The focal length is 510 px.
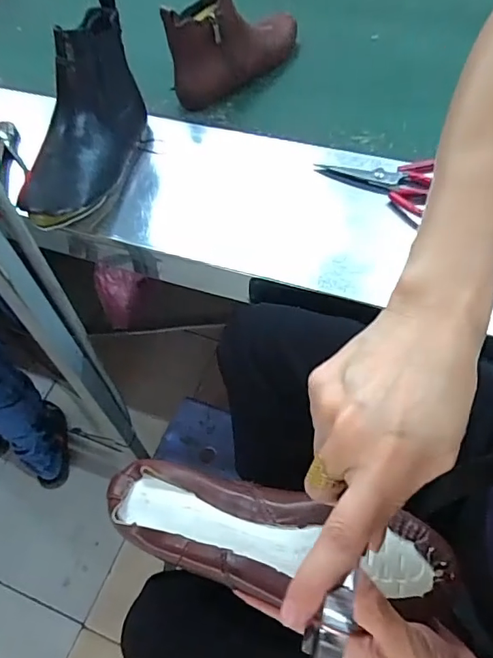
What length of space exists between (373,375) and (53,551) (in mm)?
1186

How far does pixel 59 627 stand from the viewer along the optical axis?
1086mm

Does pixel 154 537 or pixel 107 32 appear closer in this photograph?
pixel 154 537

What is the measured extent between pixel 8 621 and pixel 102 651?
23.5cm

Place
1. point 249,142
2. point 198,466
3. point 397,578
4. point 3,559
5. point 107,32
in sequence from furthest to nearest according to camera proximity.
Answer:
point 3,559 → point 198,466 → point 249,142 → point 107,32 → point 397,578

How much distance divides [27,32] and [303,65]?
1.999 feet

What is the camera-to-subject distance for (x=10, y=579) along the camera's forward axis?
44.81 inches

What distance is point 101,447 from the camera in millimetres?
1272

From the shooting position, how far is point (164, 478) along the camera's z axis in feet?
1.14

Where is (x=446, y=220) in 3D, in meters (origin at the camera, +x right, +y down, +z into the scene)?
(0.100, -0.053, 0.265)

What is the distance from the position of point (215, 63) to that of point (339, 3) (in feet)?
0.99

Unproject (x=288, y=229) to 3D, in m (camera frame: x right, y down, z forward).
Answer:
(0.062, -0.143, 0.768)

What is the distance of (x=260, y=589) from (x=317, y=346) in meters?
0.34

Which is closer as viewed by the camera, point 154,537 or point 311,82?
point 154,537

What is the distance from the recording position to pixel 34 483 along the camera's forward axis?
1.28 meters

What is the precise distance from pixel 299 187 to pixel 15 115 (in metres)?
0.50

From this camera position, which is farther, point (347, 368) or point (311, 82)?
point (311, 82)

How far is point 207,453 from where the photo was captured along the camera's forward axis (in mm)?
1038

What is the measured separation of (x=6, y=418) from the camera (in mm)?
1012

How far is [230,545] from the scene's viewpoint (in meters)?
0.32

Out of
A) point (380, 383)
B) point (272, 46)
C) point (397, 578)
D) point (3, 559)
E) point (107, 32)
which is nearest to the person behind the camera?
point (380, 383)

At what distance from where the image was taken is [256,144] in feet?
2.43

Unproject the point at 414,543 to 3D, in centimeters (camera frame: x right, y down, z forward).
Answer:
(10.9, 14.0, 32.0)
